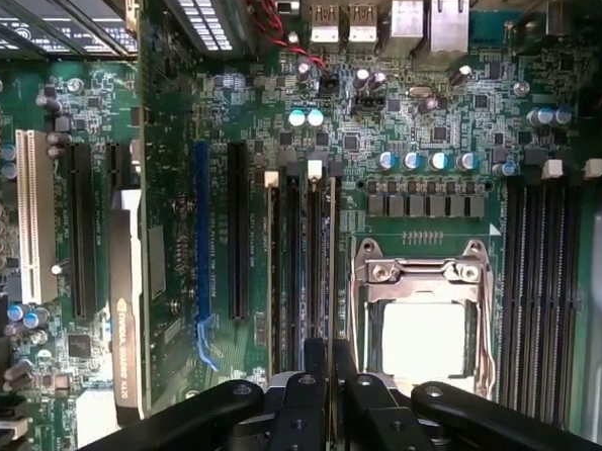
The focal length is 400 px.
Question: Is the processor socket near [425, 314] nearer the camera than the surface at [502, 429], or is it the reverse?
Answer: The nearer one is the surface at [502, 429].

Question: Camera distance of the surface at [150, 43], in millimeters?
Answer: 138 millimeters.

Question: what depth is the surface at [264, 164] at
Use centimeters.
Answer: Close to 20.5 centimeters.

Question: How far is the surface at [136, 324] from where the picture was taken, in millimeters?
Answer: 140 millimeters from the camera.

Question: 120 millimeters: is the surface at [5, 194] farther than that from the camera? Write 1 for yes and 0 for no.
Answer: 1

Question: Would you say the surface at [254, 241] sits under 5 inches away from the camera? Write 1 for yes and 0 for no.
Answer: 0

